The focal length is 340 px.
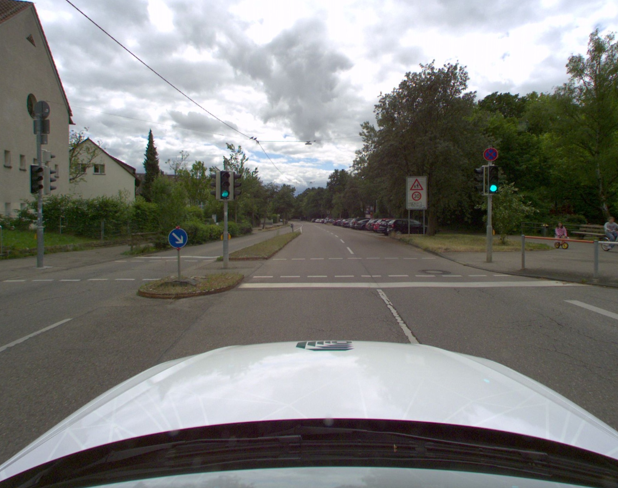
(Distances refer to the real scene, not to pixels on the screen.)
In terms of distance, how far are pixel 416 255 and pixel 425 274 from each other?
4.87 metres

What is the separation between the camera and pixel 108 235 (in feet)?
60.6

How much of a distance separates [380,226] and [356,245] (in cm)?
1161

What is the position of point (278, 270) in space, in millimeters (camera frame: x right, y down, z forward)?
(-827, 727, 9843)

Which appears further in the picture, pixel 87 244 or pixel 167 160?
pixel 167 160

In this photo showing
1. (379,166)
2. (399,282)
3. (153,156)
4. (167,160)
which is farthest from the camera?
(153,156)

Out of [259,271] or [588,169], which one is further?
[588,169]

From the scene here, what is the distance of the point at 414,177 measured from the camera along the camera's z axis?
20.6 m

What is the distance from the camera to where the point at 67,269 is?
36.8 ft

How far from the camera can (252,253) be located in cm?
1388

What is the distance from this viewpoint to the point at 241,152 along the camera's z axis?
103 feet

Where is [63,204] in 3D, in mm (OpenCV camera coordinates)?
(-12337, -2021, 17465)

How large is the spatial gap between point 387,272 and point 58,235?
15.8m

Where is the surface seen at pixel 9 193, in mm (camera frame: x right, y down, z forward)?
(-16699, -2823, 19469)

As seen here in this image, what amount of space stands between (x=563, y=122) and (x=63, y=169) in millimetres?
39162

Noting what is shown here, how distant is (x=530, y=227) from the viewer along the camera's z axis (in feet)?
82.7

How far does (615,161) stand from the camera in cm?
2126

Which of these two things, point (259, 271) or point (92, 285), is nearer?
point (92, 285)

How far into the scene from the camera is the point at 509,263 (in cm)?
1011

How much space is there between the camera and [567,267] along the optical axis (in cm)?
909

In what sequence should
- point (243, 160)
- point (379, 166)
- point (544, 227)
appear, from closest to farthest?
point (379, 166) < point (544, 227) < point (243, 160)

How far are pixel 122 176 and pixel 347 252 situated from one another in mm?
40908

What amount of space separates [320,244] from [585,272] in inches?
487
